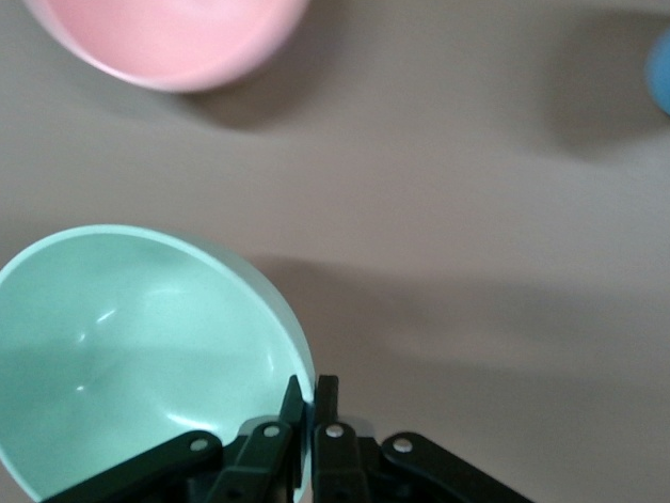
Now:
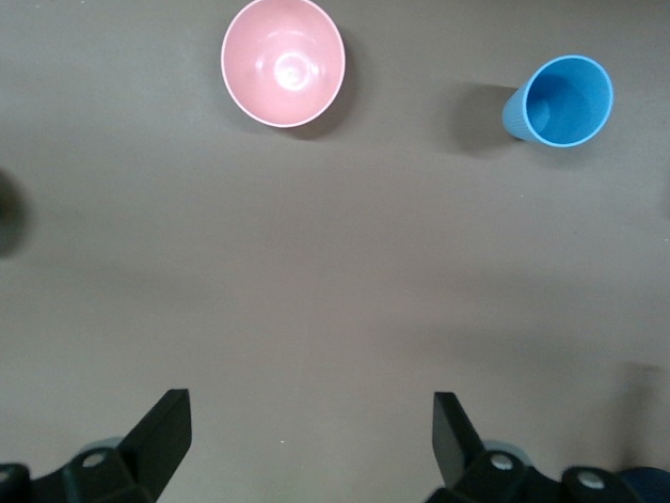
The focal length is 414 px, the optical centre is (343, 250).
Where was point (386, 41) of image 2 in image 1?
out of view
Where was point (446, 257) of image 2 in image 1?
[530, 367]
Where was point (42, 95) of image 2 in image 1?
out of view
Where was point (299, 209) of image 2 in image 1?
hidden
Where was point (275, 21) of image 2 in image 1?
out of view
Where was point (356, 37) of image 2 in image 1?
out of view
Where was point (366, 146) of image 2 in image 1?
[363, 141]
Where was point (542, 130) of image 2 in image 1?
out of view
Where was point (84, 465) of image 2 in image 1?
on the gripper
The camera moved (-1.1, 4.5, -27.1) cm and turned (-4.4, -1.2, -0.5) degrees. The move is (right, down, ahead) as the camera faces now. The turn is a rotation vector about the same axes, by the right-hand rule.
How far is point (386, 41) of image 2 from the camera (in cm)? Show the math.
Match in image 1: out of view, so can't triangulate
Depth by eye ≈ 48.3 cm
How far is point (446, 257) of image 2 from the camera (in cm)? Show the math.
Match in image 1: (530, 367)
Lens distortion: small
Without the rotation = (530, 367) rotated by (4.4, 1.2, 0.5) degrees = (536, 336)
Parallax in x = 536 − 446 = 90 px
Pixels from centre = 536 − 343 = 193 px
Depth = (focal length × move right − pixels from centre × move ahead) ÷ parallax = (414 × (-1.1) − 193 × (-27.1)) ÷ 90 = (-455.4 − (-5230.3)) ÷ 90 = 4774.9 ÷ 90 = 53.1 cm
